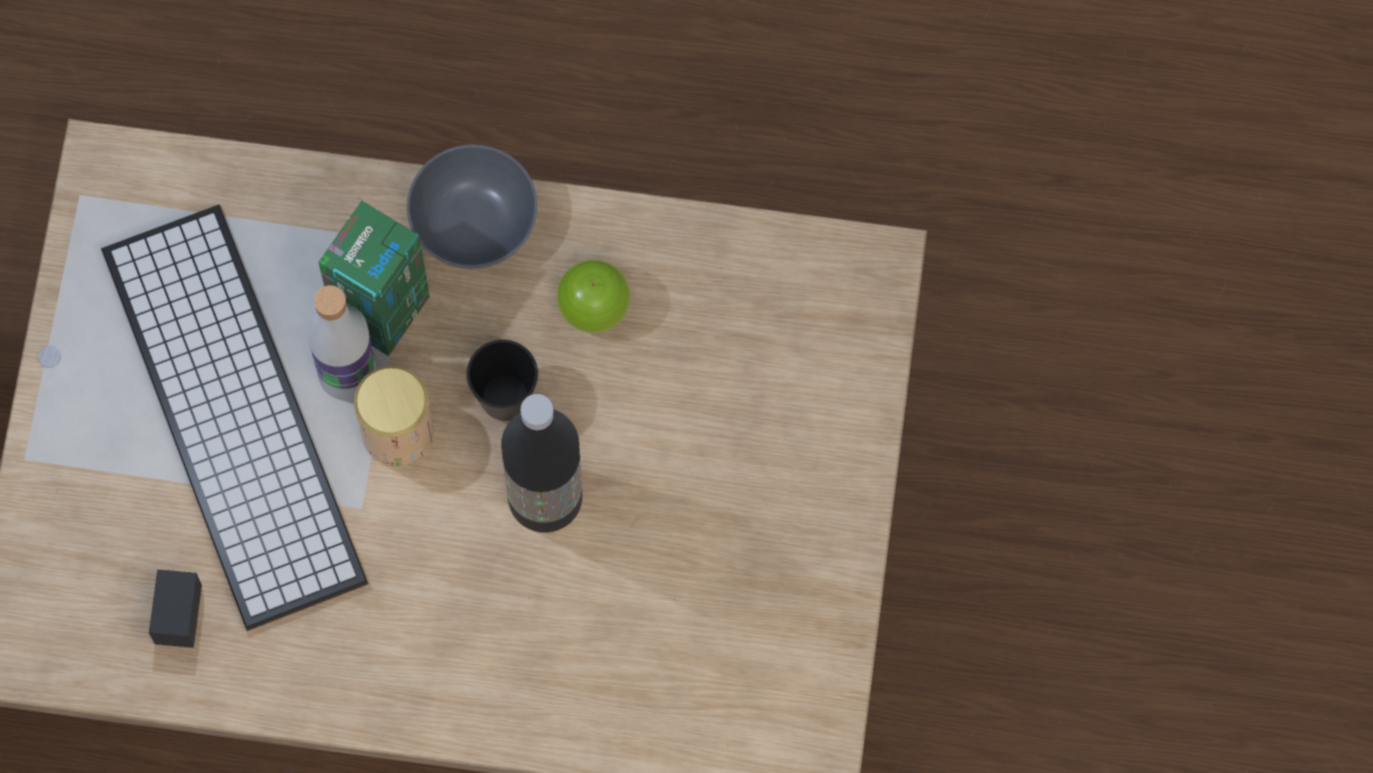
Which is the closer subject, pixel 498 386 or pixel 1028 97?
pixel 498 386

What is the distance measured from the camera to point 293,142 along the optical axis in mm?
4924

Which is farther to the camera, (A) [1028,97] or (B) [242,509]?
(A) [1028,97]

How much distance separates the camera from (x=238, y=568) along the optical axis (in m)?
3.86

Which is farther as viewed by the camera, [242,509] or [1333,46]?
[1333,46]

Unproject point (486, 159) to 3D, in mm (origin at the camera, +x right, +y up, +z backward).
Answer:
(-206, 234, -3972)

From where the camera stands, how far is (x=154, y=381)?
3917 mm

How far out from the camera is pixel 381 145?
16.155 ft

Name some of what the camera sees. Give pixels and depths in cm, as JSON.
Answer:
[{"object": "coin", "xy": [49, 356], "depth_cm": 393.6}, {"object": "box", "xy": [378, 273], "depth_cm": 376.9}]

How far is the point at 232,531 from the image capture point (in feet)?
12.69

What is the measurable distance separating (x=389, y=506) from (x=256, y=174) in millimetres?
387

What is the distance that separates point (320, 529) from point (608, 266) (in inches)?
15.53

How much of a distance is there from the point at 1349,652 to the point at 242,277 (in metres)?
1.56

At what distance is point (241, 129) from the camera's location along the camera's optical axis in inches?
194.04

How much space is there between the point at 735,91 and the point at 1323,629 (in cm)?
101.2

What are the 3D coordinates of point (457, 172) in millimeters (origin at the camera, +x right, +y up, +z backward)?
(-237, 222, -3982)

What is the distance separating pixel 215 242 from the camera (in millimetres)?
3959

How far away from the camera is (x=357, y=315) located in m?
3.79
